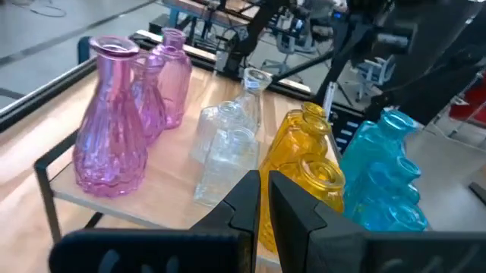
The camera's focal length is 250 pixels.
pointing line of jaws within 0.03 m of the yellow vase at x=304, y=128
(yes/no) no
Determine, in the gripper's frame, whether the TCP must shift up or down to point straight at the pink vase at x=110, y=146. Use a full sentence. In the gripper's frame, the vertical direction toward the pink vase at x=110, y=146 is down.
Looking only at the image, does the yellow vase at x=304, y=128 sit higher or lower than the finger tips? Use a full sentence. The yellow vase at x=304, y=128 is higher in the image.
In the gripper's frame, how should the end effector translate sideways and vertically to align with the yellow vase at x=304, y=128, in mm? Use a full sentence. Aligning the claw with the yellow vase at x=304, y=128 in the gripper frame takes 56 mm to the right and 27 mm down.
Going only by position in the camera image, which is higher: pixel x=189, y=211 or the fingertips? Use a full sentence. The fingertips are higher in the camera image.
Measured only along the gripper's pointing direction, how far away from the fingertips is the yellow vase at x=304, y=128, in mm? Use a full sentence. Depth-wise, along the approach, the yellow vase at x=304, y=128 lies in front of the fingers by 163 mm.
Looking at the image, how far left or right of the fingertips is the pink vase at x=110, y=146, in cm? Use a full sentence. Taken left-right from the claw, the pink vase at x=110, y=146 is located 13.1 cm to the left.
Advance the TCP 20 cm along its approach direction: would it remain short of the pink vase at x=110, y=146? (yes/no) no
